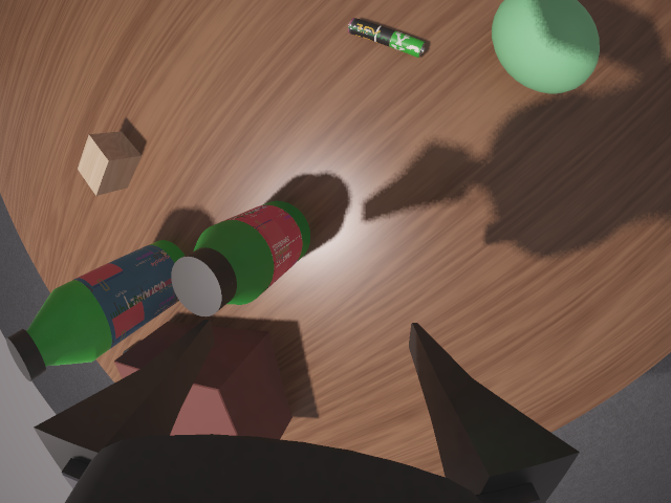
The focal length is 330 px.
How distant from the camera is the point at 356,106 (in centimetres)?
18.5

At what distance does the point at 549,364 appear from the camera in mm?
199

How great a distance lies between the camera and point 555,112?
15.2cm

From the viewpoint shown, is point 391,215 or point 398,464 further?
point 391,215

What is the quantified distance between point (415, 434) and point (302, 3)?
1.103 feet

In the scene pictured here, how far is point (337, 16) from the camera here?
0.169m

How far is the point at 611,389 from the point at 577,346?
66mm

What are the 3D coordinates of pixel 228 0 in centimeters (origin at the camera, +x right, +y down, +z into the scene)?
(-7.6, -17.7, 18.1)

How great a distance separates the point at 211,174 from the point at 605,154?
0.866ft

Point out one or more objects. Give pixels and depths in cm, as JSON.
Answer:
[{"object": "bottle", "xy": [240, 258], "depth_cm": 15.3}, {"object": "battery", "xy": [386, 37], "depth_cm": 15.8}, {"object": "box", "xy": [223, 383], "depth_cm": 19.5}, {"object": "ball", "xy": [546, 43], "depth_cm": 10.2}, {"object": "cube", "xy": [108, 161], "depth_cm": 20.9}]

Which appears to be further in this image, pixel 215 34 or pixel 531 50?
pixel 215 34

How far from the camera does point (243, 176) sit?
22.1 cm

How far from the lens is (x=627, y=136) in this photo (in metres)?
0.140

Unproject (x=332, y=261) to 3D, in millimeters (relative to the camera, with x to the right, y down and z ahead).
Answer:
(-2, 7, 222)

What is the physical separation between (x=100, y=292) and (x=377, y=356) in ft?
0.652

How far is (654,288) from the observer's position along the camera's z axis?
158 mm

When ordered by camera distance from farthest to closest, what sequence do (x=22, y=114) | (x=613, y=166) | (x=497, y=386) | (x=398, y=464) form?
1. (x=22, y=114)
2. (x=497, y=386)
3. (x=613, y=166)
4. (x=398, y=464)

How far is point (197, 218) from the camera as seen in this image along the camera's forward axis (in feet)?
0.797
